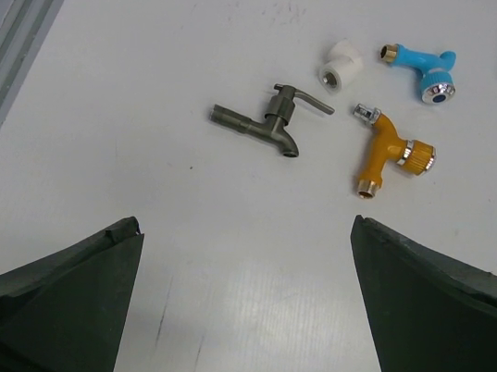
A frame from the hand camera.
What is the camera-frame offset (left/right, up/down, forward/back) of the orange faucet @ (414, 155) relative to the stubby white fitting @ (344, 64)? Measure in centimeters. 7.4 right; 10.7 down; 1.5 back
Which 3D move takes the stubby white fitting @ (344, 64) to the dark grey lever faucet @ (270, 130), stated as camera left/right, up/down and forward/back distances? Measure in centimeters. 8.8 left; 8.1 down; 2.4 back
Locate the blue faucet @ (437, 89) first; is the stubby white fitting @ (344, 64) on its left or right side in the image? left
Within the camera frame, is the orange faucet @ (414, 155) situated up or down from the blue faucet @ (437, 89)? down
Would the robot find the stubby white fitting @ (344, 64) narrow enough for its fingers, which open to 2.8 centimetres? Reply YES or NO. NO
